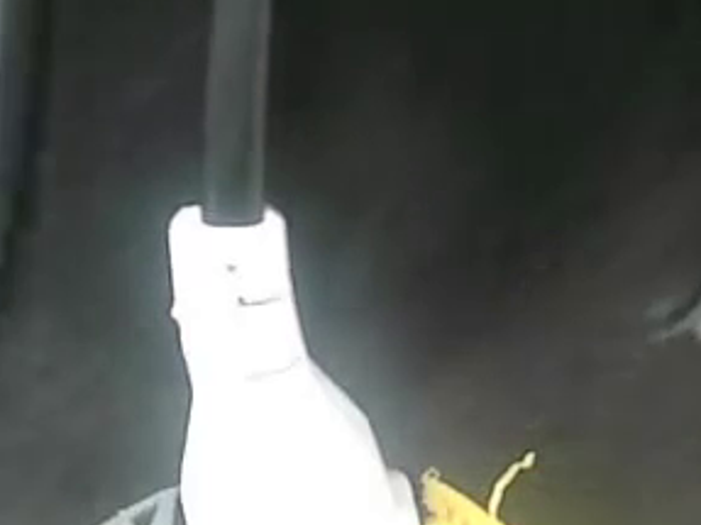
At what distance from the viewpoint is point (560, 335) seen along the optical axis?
13.5cm

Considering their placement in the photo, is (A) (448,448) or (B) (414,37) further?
(A) (448,448)

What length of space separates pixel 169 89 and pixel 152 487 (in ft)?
0.170

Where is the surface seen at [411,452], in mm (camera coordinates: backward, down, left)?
(-141, 24, -8)

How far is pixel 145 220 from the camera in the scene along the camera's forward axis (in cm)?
11.3

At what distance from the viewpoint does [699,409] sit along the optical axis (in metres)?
0.148

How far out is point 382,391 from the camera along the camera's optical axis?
13.4 cm

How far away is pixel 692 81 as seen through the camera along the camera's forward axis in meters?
0.120

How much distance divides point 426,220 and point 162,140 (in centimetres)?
3.0

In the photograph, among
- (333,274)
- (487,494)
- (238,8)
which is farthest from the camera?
(487,494)

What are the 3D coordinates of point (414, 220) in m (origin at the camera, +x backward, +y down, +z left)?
(-0.121, -0.004, -0.007)

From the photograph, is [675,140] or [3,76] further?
[675,140]

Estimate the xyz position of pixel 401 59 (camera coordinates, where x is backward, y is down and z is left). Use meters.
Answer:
(-0.110, -0.020, -0.005)

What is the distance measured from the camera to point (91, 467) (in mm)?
129

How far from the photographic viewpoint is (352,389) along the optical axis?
0.132 meters

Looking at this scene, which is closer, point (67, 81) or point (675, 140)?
point (67, 81)

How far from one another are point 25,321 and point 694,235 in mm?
76

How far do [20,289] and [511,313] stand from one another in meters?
0.056

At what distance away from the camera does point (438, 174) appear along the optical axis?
0.119 metres

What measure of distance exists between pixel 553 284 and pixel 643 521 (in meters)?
0.049

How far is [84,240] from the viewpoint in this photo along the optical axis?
112mm

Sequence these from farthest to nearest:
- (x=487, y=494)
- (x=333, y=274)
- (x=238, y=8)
(x=487, y=494)
(x=333, y=274)
(x=238, y=8)
